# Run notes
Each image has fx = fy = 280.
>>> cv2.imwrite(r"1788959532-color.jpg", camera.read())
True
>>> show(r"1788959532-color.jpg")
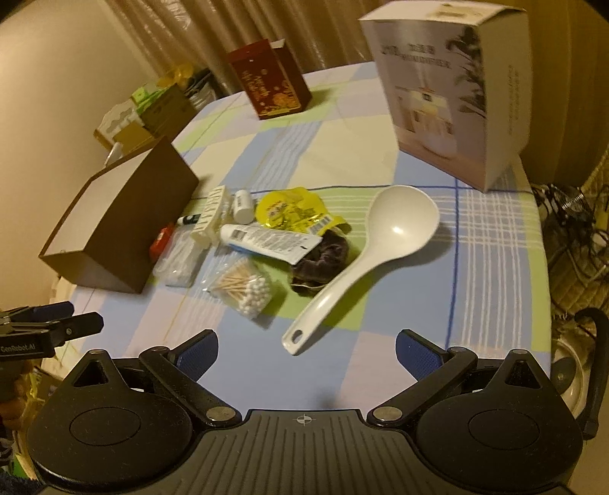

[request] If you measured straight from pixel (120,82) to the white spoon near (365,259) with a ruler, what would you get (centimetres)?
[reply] 218.6 cm
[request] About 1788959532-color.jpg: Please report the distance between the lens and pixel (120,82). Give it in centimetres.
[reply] 138.8 cm
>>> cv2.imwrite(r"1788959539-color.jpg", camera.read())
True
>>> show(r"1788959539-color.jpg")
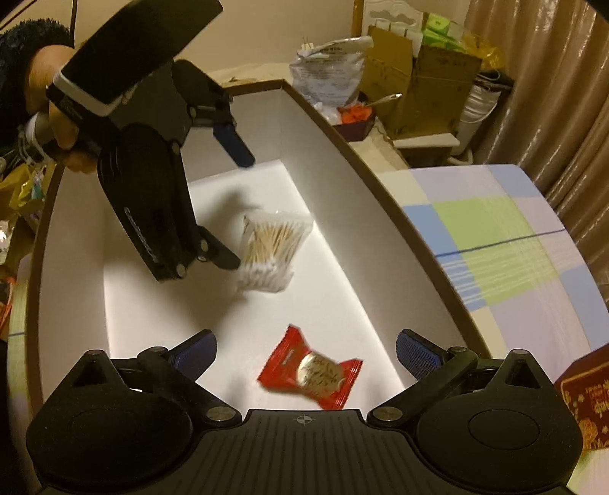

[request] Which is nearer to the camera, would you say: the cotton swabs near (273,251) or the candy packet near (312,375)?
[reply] the candy packet
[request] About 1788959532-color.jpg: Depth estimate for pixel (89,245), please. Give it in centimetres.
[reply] 28.8 cm
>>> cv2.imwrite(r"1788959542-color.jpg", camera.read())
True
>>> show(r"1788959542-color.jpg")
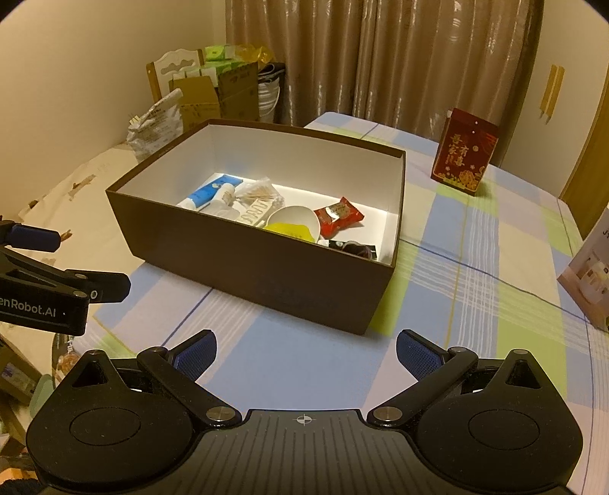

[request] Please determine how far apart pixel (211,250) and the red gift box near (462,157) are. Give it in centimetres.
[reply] 47.7 cm
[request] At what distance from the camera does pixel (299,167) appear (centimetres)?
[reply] 43.9 cm
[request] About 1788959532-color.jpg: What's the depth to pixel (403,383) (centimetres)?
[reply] 18.8 cm
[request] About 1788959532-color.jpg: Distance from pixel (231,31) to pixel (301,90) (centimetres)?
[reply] 125.4 cm
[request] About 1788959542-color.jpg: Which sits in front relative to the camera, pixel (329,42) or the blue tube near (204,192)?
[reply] the blue tube near (204,192)
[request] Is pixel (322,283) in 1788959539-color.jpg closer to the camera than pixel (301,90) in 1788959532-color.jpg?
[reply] yes
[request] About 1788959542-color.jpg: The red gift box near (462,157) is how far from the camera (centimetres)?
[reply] 45.5 cm
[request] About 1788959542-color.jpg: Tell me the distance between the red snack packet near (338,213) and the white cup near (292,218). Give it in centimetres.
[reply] 6.6 cm
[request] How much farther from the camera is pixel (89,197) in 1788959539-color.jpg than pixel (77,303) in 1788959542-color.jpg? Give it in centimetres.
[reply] 13.4 cm
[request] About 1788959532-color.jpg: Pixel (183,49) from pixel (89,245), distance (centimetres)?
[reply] 181.7 cm
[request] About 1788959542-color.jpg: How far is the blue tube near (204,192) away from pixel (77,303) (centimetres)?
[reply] 35.7 cm
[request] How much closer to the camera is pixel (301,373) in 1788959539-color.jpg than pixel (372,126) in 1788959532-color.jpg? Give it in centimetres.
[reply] 18.8 cm
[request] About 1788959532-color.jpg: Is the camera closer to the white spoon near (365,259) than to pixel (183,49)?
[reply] yes
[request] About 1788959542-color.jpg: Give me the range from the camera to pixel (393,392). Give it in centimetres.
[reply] 25.0 cm
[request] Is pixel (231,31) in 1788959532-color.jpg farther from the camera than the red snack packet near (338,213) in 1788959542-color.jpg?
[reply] yes
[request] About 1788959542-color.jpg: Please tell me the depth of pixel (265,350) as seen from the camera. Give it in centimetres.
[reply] 27.8 cm
